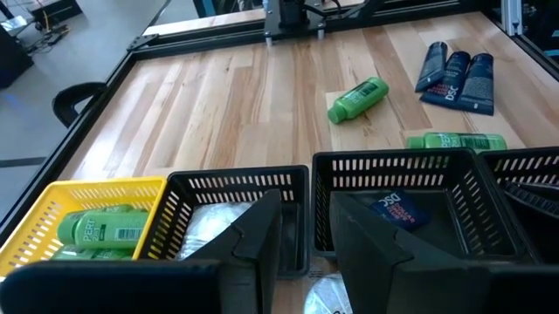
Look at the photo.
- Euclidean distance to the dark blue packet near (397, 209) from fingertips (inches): 8.2
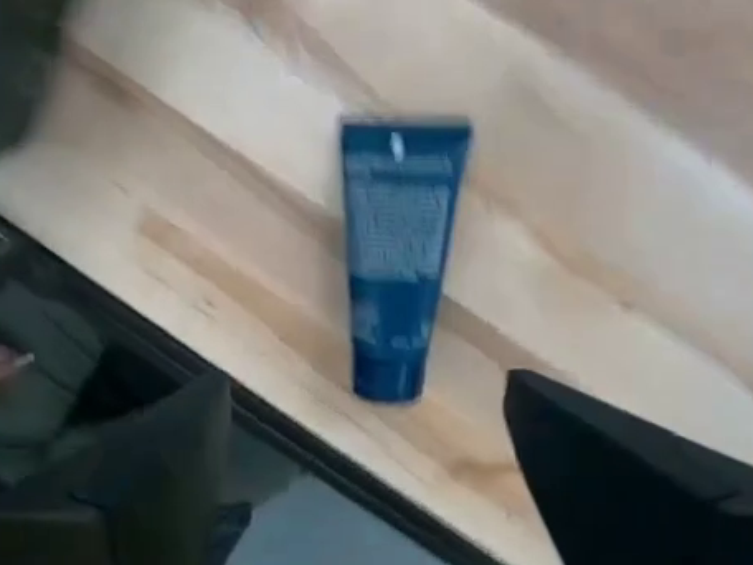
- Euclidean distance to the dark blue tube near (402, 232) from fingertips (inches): 3.7
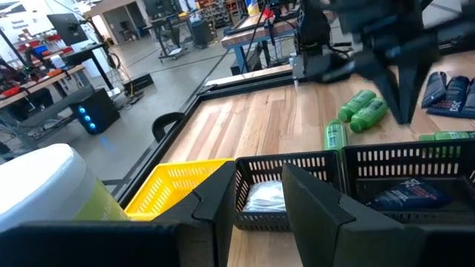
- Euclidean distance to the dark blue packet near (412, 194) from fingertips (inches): 10.6
